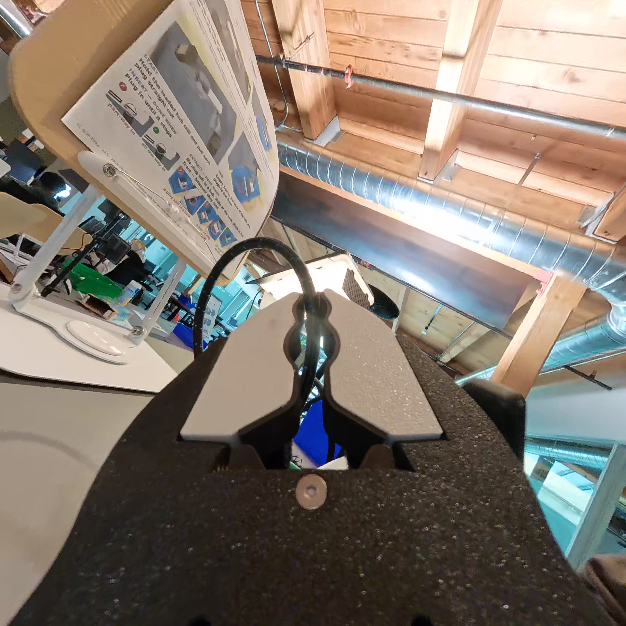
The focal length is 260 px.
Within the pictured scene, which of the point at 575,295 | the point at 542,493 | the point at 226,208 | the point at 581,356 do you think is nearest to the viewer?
the point at 226,208

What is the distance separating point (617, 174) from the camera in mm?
1713

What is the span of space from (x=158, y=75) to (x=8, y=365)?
0.984 feet

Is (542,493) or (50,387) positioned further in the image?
(542,493)

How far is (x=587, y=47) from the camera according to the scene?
1.375 m

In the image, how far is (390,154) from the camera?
8.321 ft

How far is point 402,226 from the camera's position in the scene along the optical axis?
247.9 cm

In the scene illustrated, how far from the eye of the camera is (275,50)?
253.2cm

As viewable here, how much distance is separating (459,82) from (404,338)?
2.153m

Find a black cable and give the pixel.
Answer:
(306, 288)

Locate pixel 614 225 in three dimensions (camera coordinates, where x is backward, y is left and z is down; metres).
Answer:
(-1.613, -1.851, -0.540)

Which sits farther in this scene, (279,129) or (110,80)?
(279,129)

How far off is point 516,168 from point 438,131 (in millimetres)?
767

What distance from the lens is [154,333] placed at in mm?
2019

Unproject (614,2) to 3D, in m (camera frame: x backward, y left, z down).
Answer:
(-1.222, -1.403, -1.447)

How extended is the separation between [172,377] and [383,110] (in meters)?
2.842

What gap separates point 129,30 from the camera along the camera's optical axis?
9.52 inches

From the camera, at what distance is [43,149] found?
354.4cm
